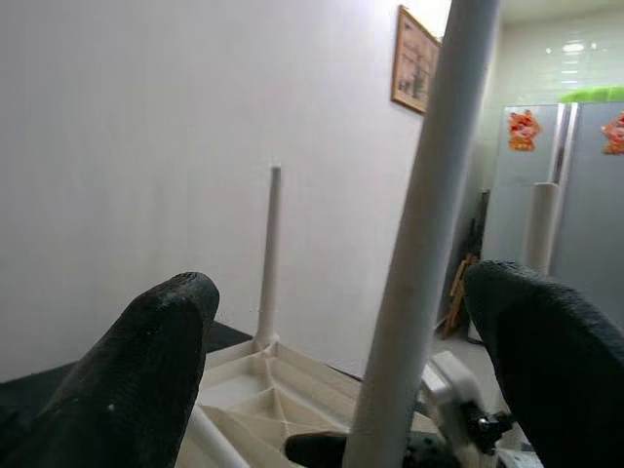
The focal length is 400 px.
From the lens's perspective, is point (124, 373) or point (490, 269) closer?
point (124, 373)

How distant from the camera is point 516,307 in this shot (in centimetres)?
8.0

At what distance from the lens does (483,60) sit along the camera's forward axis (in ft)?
0.37

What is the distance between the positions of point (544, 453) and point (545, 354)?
19mm

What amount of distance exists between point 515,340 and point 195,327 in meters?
0.07

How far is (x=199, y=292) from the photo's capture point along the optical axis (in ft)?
0.29

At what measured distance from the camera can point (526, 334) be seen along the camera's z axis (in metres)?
0.08

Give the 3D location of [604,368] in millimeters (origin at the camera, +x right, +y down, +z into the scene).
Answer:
(45, 21, 61)

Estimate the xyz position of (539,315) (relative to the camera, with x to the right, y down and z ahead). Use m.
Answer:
(0.042, 0.015, 0.073)

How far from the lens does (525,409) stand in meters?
0.08

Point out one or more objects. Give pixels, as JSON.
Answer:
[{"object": "fridge", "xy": [565, 195]}]

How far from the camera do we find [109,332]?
6.9cm

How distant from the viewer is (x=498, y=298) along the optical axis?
0.285 feet

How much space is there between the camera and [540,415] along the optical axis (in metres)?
0.07

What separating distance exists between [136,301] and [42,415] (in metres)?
0.03

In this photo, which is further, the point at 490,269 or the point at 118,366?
the point at 490,269

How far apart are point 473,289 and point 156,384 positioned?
74mm
